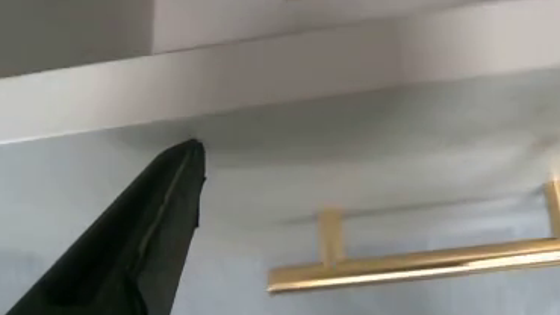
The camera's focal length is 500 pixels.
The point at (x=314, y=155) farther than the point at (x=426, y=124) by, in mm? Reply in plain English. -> Close to 20 mm.
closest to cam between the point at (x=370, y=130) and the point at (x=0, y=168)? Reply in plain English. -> The point at (x=370, y=130), by the look of it.
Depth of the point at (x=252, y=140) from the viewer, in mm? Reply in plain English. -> Somewhere near 140 mm.
